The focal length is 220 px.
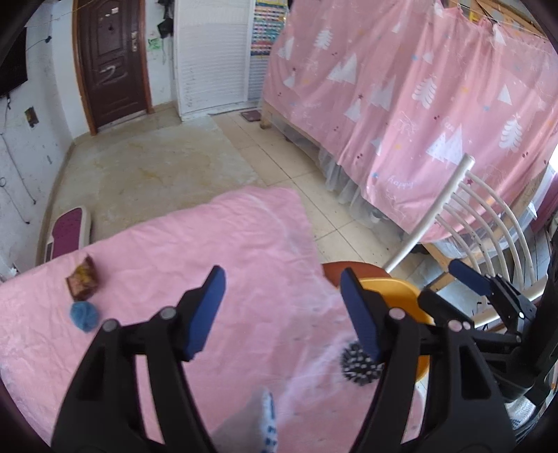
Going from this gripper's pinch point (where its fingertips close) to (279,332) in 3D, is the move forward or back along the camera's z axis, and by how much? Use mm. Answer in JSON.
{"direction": "forward", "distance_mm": 45}

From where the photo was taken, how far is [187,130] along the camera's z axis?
182.5cm

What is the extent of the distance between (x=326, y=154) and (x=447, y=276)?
106.7 cm

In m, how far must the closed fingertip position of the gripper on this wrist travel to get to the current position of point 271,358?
0.090

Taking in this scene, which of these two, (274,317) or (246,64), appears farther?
(246,64)

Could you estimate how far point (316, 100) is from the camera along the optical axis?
1.285 metres

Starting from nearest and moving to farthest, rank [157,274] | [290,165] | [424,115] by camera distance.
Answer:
[157,274], [424,115], [290,165]

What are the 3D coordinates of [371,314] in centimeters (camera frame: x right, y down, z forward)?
(3.6, 3.8, 7.6)

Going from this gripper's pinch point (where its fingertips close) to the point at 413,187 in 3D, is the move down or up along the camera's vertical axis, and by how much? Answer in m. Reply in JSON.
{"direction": "up", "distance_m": 0.203}

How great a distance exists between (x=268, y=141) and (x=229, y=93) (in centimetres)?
86.8

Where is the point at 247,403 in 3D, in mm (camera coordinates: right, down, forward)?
(-28, 148, 125)

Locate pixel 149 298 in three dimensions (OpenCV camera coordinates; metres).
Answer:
(-0.136, 0.081, 0.179)

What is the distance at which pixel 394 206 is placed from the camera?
1.038 metres

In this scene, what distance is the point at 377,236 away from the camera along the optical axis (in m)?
1.270

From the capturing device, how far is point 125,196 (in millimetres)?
1232

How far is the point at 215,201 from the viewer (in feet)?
0.890

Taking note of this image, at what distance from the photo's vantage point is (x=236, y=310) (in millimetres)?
185

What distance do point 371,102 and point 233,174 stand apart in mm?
1028

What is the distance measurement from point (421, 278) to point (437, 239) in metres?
0.369

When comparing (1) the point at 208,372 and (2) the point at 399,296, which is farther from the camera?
(2) the point at 399,296

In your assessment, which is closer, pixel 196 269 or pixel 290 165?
pixel 196 269

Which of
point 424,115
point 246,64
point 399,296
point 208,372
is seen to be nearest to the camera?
point 208,372

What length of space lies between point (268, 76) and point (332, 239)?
144.2 cm

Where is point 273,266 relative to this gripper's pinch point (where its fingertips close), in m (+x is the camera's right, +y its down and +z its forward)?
(-0.008, 0.012, 0.086)

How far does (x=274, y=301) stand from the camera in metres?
0.194

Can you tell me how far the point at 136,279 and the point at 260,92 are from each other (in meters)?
2.569

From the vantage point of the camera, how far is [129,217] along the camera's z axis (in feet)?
3.710
